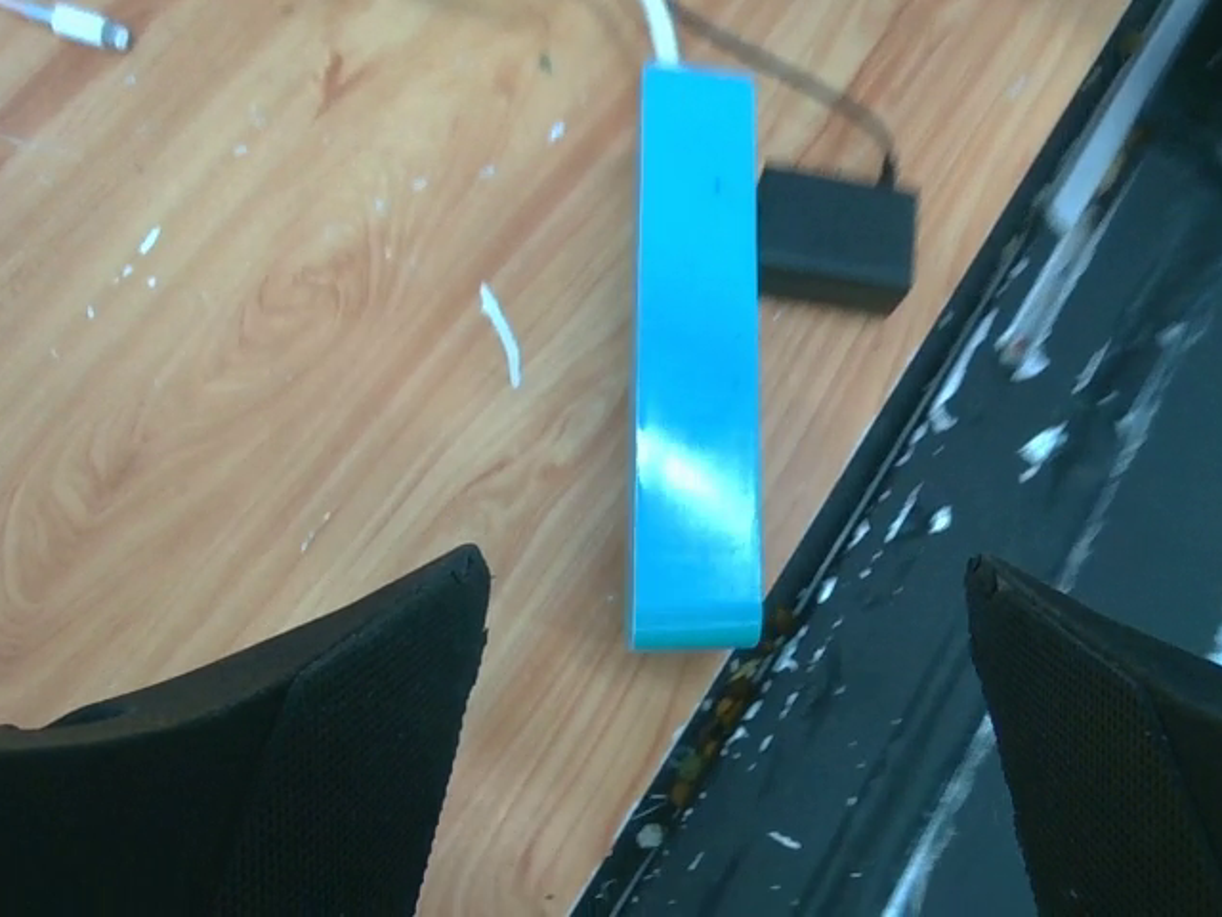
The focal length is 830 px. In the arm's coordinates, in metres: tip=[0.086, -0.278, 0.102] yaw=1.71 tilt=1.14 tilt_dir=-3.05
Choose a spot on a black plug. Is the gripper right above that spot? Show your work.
Black plug: pixel (833, 220)
Where the gripper would land: (701, 596)
Gap right in the image ≈ 0.037 m
Gap up in the image ≈ 0.114 m
Image right, in the arm's axes = (cos(yaw), sin(yaw)) = (cos(1.71), sin(1.71)) = (-0.139, 0.990)
Image up, in the arm's axes = (-sin(yaw), cos(yaw)) = (-0.990, -0.139)
Move = gap right * image right + gap up * image up = 0.037 * (-0.139, 0.990) + 0.114 * (-0.990, -0.139) = (-0.118, 0.021) m
Target = tip + move = (0.086, -0.278) + (-0.118, 0.021) = (-0.032, -0.257) m
Length of the move = sqrt((-0.118)^2 + 0.021^2) = 0.120 m
Lined up (within 0.02 m)? 0.120 >= 0.02, so no
